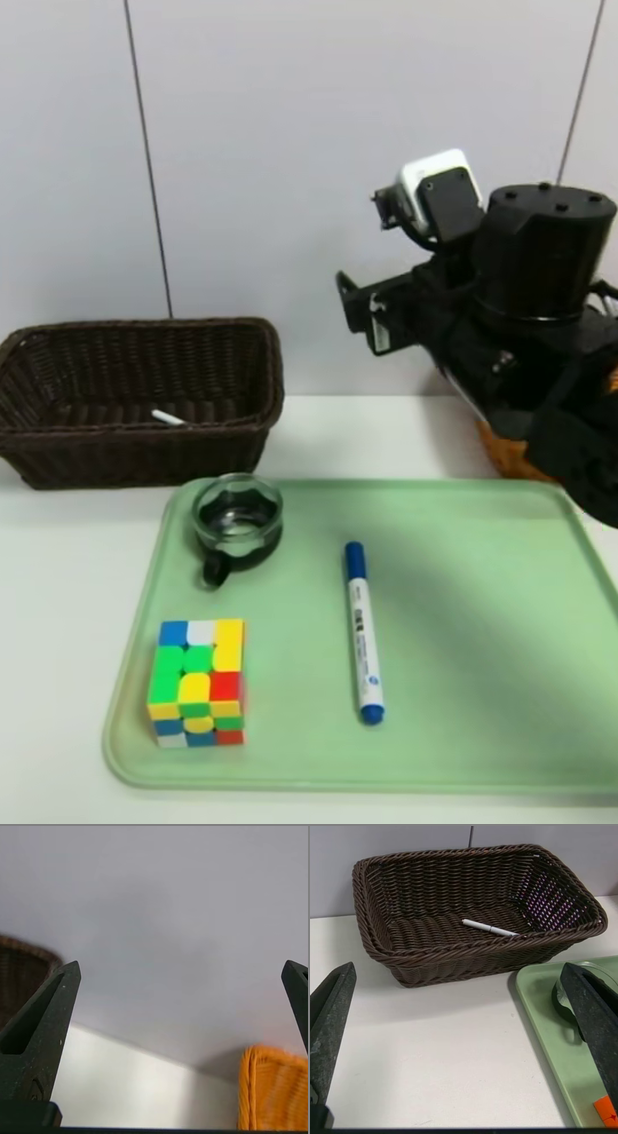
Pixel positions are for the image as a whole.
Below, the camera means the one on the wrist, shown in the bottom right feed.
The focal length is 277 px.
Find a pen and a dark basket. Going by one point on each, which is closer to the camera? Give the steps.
Pen: pixel (489, 927), depth: about 43.8 cm
Dark basket: pixel (376, 933), depth: about 32.4 cm
Comparison: 32.4 < 43.8
Closer: dark basket
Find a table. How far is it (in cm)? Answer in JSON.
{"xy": [448, 1043], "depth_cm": 33.3}
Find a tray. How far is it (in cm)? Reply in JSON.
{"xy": [547, 1032], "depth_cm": 34.2}
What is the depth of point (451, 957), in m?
0.297
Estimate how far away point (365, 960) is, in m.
0.408
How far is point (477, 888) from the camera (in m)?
0.450
